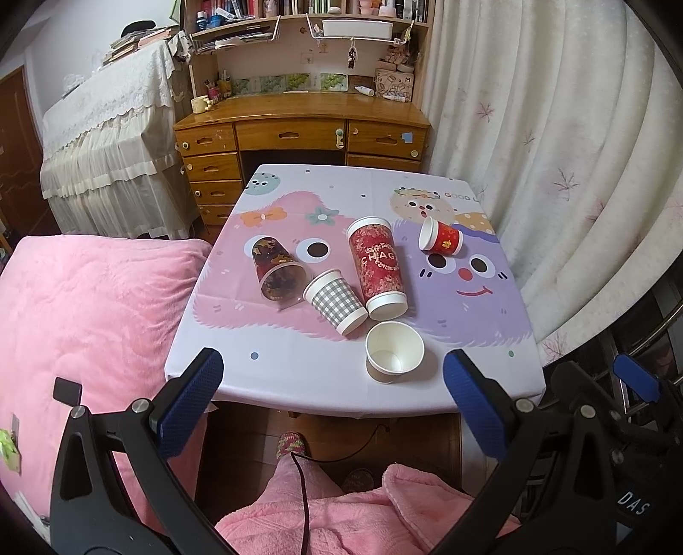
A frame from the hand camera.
What distance separates the wooden desk at x=301, y=127 from the camera? No need to be exact. Answer in a sentence.

I'd estimate 41 inches.

What distance separates pixel x=193, y=88 from the camera? No need to be exact. Answer in a sentence.

I'd estimate 42 inches.

What distance separates pixel x=521, y=119 from the camera? No need to be exact. Answer in a sentence.

I'd estimate 17 inches.

What distance separates pixel x=389, y=97 from the camera? No need to be exact. Answer in a sentence.

I'd estimate 49 inches.

